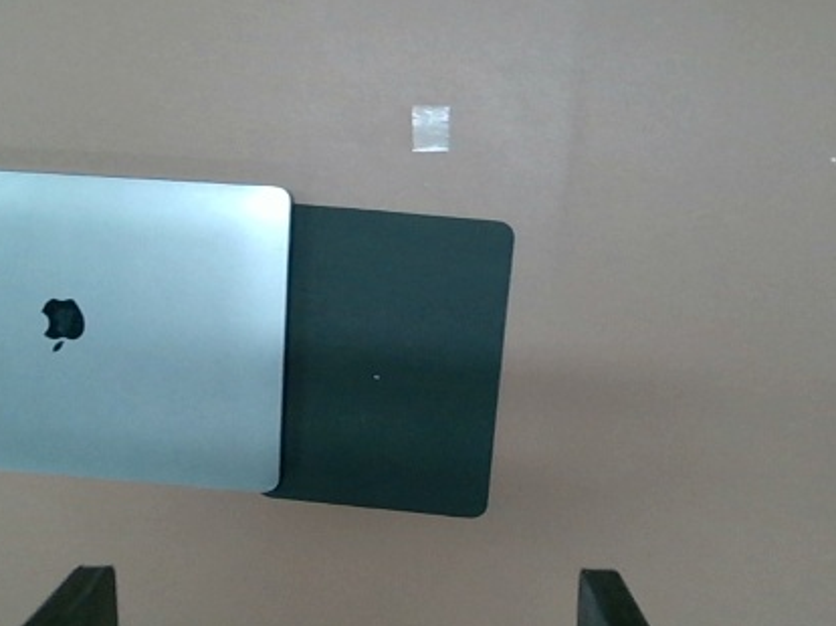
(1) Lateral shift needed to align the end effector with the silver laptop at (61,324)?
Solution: left 0.22 m
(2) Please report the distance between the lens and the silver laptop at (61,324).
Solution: 0.54 m
